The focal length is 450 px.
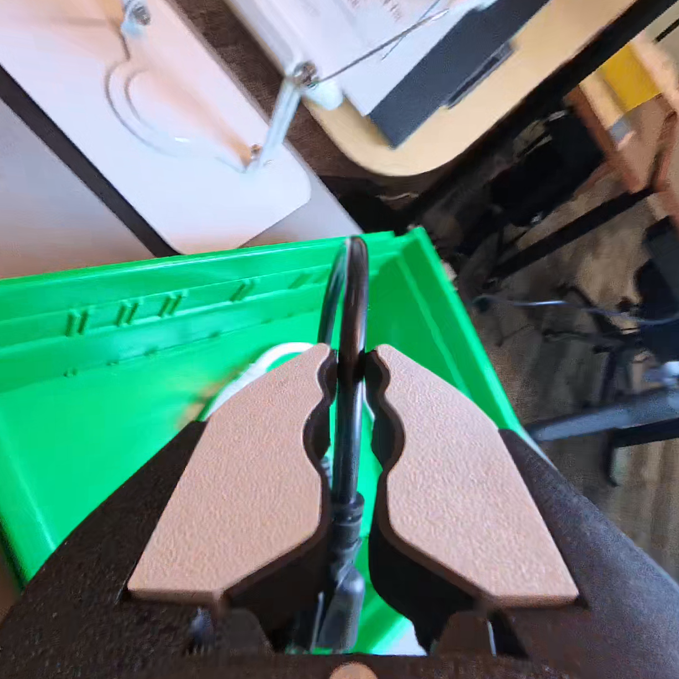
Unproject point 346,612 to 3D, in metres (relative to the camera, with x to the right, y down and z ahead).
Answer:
(0.003, 0.085, 0.131)

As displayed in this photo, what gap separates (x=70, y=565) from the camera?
6.6cm

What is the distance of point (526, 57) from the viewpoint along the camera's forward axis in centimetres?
22.5

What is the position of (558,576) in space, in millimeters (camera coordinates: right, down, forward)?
(32, 35, 61)

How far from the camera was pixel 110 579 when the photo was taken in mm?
63

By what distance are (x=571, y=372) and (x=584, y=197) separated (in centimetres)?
140.3

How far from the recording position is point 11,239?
28.2 cm

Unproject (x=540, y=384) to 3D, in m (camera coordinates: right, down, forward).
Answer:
(0.871, 0.204, 1.883)

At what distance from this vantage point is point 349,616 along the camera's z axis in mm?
131

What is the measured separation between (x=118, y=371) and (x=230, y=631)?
26.0cm

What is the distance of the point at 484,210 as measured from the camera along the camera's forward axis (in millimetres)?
2066

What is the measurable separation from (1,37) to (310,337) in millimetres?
286

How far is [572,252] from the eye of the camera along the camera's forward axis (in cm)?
257.5

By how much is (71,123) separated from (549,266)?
2373 millimetres

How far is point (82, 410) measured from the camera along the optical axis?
10.43 inches

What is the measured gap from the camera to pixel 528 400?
179.5 cm
